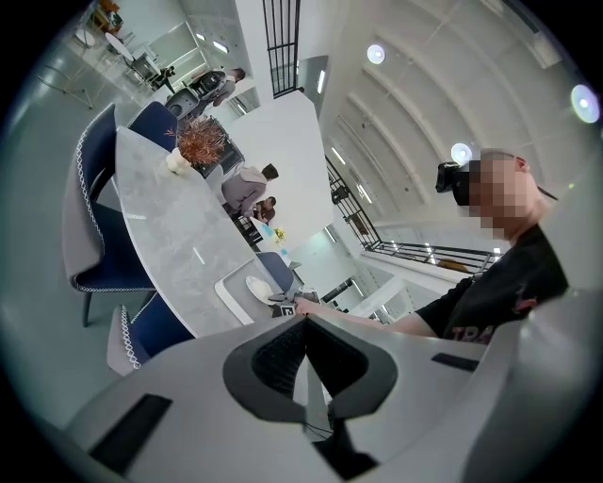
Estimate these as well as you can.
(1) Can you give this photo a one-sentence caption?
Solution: A person in a black T-shirt reaches toward a pale table in a bright room while other people work in the background.
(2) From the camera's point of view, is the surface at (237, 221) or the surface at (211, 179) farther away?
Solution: surface at (237, 221)
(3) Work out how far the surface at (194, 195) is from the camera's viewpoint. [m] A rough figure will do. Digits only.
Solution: 0.6
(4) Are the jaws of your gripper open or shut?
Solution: Slightly open
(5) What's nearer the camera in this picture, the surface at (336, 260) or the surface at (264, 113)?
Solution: surface at (264, 113)
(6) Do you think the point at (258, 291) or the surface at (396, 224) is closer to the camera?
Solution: point at (258, 291)
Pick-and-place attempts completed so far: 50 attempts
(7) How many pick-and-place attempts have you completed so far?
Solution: 50 attempts
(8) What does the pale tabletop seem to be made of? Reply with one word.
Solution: Marble
